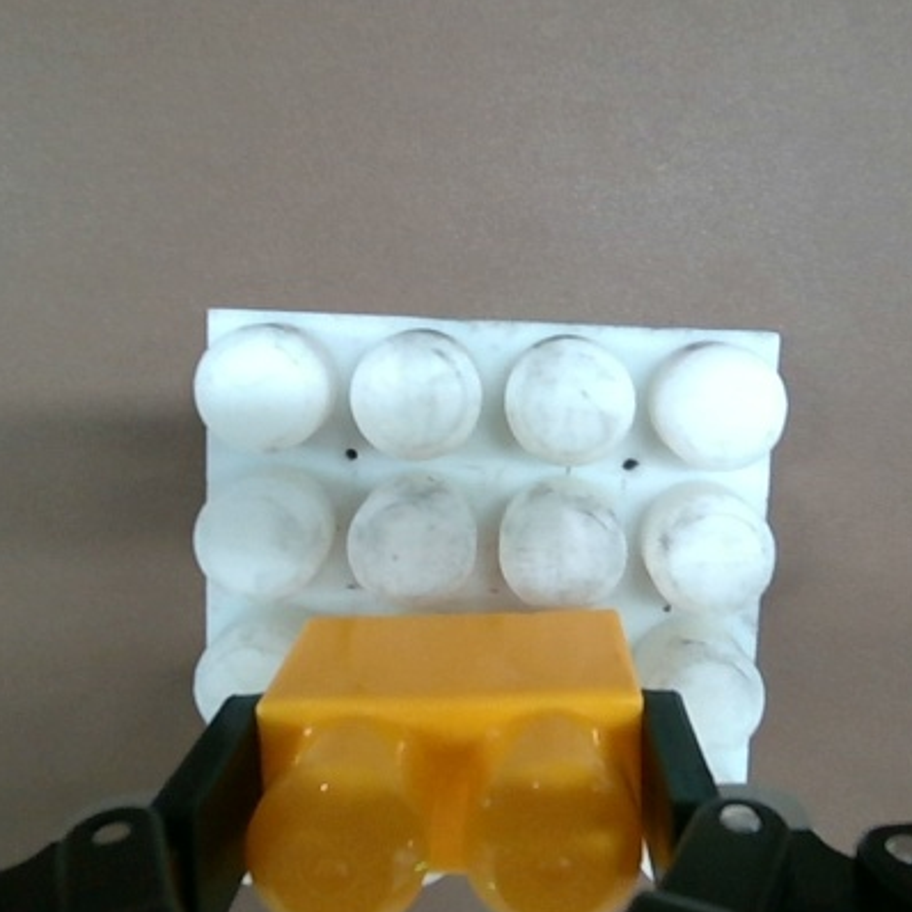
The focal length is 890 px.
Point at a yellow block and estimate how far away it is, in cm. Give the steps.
Pixel: (454, 752)
Edges: (441, 617), (447, 874)
Size in pixels = √((447 - 441)² + (874 - 617)²) = 257 px
Actual size ≈ 4.2 cm
Depth = focal length · actual size / size in pixels = 890 · 4.2 / 257 = 14.5 cm
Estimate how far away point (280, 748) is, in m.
0.14
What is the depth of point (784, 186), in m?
0.20
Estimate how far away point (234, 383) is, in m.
0.18
